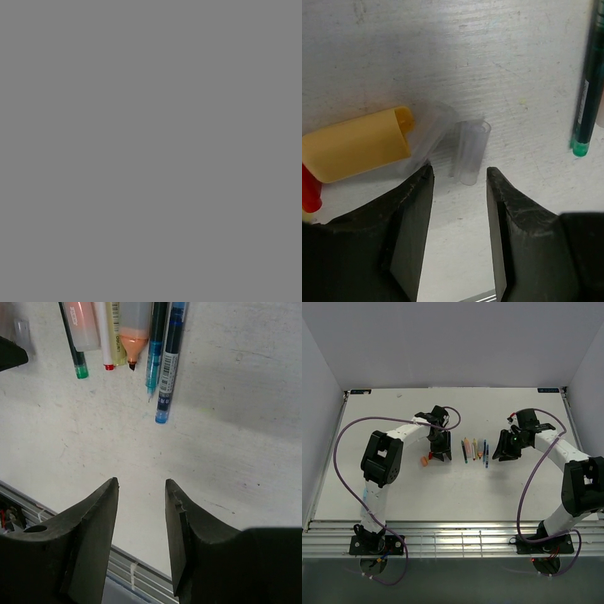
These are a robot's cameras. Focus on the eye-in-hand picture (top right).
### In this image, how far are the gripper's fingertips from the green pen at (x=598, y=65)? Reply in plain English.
Something like 8.9 centimetres.

